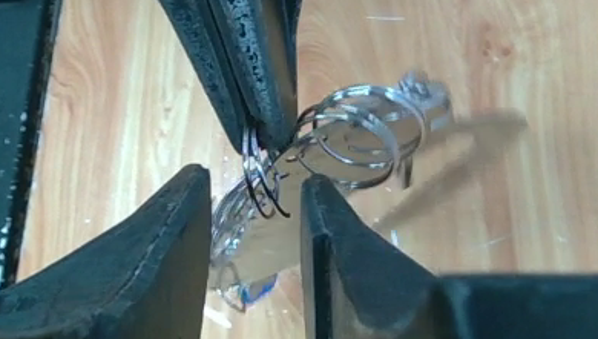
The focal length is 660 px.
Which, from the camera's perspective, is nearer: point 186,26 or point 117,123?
point 186,26

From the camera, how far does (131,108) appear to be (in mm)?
397

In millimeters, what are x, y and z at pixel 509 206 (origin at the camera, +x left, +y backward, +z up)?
(-110, -351, -19)

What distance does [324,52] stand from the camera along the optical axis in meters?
0.391

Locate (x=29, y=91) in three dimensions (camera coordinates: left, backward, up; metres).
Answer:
(0.172, -0.411, 0.050)

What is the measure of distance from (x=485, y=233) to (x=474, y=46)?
0.109 metres

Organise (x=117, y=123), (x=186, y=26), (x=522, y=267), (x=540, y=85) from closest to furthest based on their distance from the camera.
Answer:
(x=186, y=26) < (x=522, y=267) < (x=540, y=85) < (x=117, y=123)

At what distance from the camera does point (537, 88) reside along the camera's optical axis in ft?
1.206

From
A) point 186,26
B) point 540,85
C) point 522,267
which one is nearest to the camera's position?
point 186,26

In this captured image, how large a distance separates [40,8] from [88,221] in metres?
0.154

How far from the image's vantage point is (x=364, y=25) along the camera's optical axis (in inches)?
15.46

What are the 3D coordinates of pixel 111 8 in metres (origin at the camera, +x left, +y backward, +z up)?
(0.124, -0.421, 0.106)

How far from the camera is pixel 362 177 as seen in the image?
156mm

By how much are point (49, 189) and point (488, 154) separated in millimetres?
253

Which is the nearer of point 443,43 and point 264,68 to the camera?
point 264,68

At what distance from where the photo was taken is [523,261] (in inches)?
13.48

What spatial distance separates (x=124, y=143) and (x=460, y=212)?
19.6 cm

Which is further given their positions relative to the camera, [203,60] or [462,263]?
[462,263]

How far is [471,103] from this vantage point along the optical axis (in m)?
0.370

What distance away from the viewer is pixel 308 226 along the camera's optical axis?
0.392ft

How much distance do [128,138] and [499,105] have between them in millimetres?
216

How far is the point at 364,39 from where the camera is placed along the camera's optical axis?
0.391 m

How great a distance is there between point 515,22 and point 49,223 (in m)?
0.295
